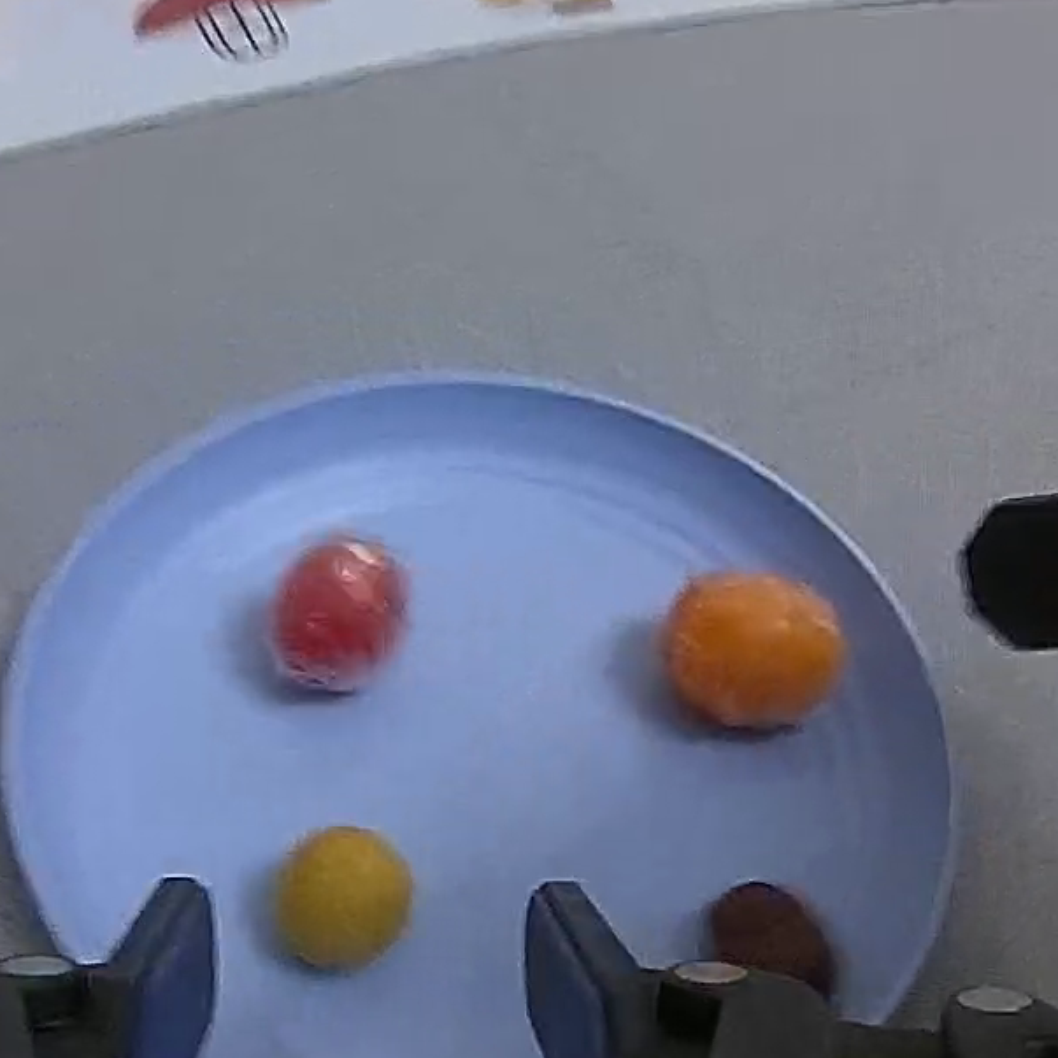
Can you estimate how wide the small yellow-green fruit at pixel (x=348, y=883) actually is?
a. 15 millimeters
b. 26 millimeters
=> b. 26 millimeters
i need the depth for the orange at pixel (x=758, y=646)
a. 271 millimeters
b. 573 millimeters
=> a. 271 millimeters
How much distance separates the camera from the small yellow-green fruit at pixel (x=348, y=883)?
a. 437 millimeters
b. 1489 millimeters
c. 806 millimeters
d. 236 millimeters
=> d. 236 millimeters
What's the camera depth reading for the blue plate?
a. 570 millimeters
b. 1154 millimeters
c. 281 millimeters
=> c. 281 millimeters
